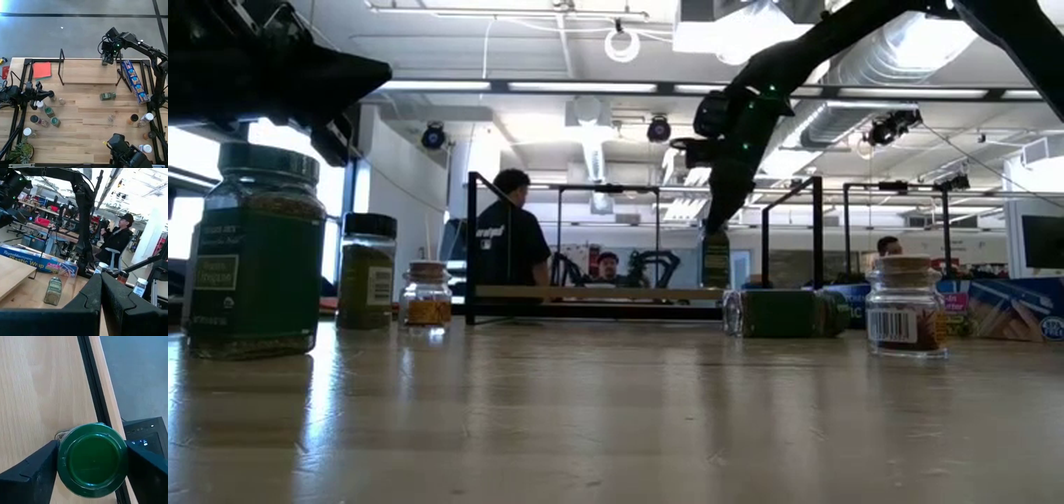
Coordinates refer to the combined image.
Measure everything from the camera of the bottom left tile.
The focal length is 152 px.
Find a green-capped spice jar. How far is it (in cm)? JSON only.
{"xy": [93, 459], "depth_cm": 8.8}
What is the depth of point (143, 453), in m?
0.08
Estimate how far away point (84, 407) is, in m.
0.20
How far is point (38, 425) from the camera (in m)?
0.19
